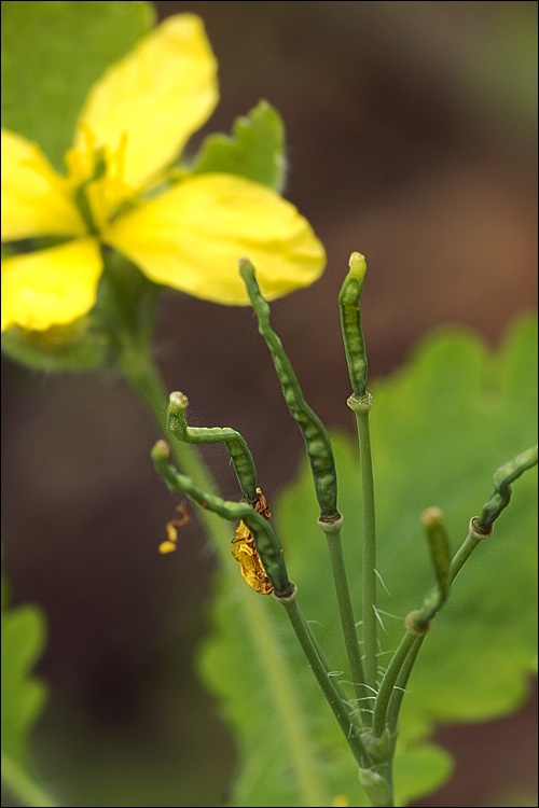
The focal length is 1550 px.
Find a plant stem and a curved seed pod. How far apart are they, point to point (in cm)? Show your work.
Plant stem: pixel (369, 553), depth ≈ 9.9 cm
Curved seed pod: pixel (298, 403), depth ≈ 9.1 cm
Difference in the image plane ≈ 1.1 cm
Depth difference = 9.9 - 9.1 = 0.8 cm
Total distance = √(difference in the image plane² + depth difference²) = √(1.1² + 0.8²) = 1.4 cm
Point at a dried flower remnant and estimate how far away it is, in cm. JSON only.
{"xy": [250, 552], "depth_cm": 9.5}
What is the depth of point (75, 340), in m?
0.134
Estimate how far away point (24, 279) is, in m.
0.123
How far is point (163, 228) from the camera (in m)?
0.127
